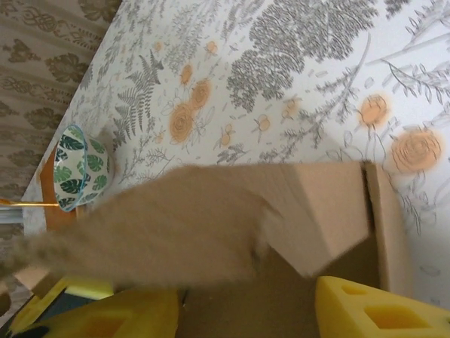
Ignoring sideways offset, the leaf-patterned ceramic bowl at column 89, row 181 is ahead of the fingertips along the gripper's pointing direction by 0.282m.
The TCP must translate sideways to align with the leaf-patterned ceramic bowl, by 0.202m to the left.
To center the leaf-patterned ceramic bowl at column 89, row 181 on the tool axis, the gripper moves 0.202m to the left and 0.092m down.
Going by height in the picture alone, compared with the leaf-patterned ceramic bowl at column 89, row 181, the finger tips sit lower.
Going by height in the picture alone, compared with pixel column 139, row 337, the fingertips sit higher.
